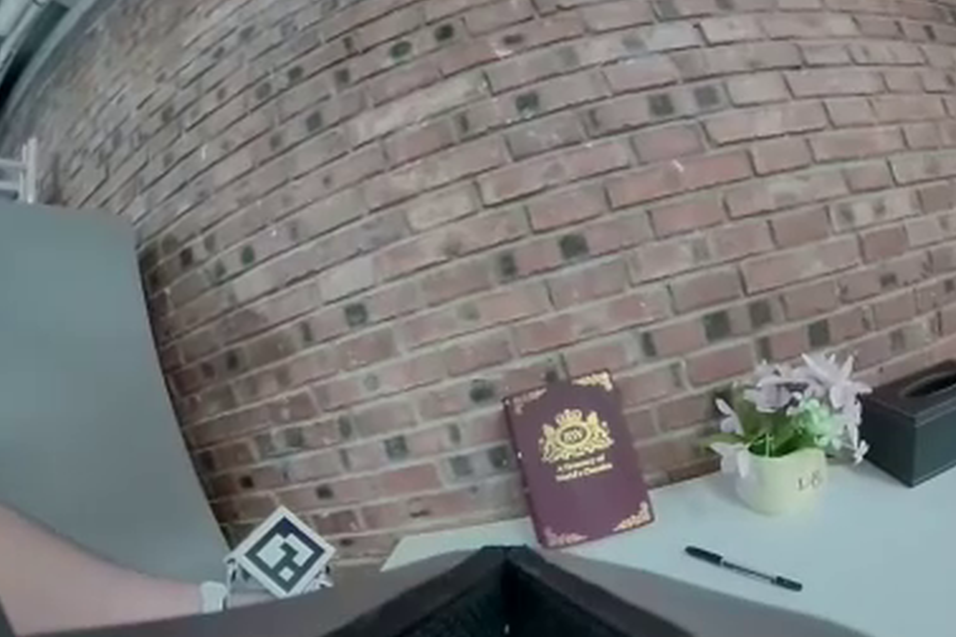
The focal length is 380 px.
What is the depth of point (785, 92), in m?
0.473
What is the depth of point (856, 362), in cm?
51.8
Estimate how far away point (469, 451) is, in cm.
61.5
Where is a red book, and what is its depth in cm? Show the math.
Position in the image: (570, 436)
Edge pixels: (556, 382), (598, 536)
Span in the image = sqrt((598 - 556)**2 + (536 - 382)**2) = 160 px
True span ~ 21.7 cm
Distance = focal length * true span / span in the image = 380 * 21.7 / 160 = 51.5 cm
